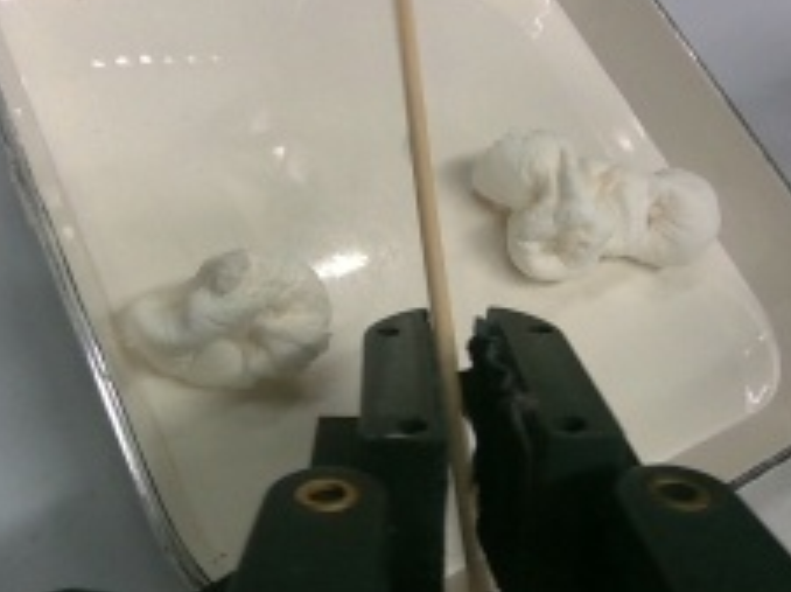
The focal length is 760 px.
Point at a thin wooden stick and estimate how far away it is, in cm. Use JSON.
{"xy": [428, 218], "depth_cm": 14.2}
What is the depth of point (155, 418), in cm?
10.8
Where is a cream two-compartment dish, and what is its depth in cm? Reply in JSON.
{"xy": [187, 50], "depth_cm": 14.2}
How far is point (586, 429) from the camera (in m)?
0.076
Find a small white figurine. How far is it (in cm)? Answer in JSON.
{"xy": [229, 327], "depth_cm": 10.2}
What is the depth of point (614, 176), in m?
0.149
